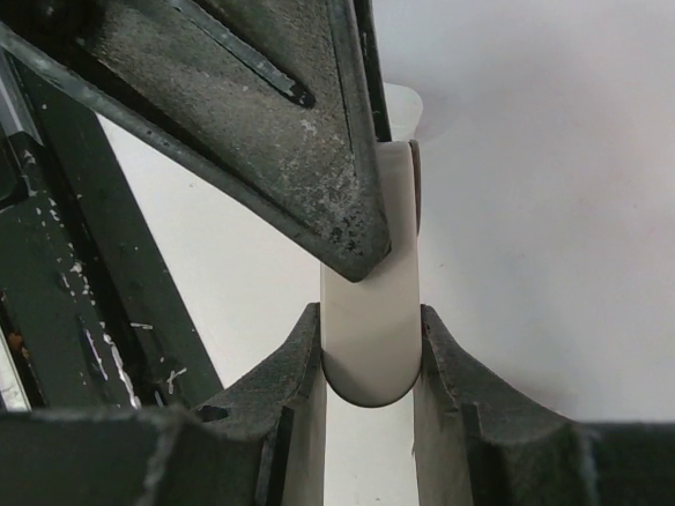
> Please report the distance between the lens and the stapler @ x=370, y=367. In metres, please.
0.110
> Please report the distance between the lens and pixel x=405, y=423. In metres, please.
0.254
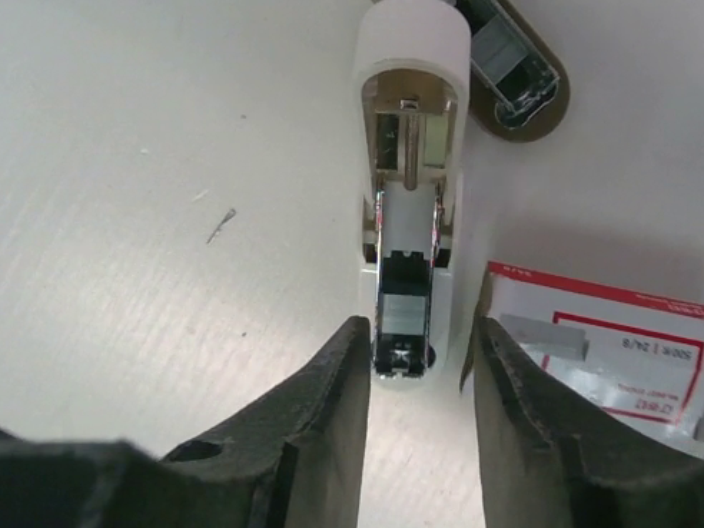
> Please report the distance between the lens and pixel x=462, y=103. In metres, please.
0.116
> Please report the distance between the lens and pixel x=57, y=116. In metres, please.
0.188
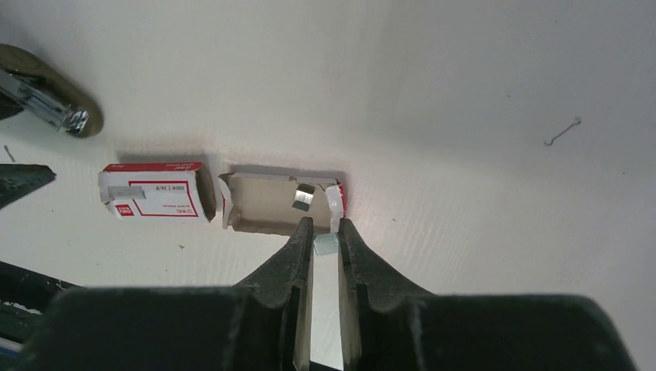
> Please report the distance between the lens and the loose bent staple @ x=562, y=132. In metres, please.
0.179
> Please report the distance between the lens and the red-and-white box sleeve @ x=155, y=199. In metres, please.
0.210
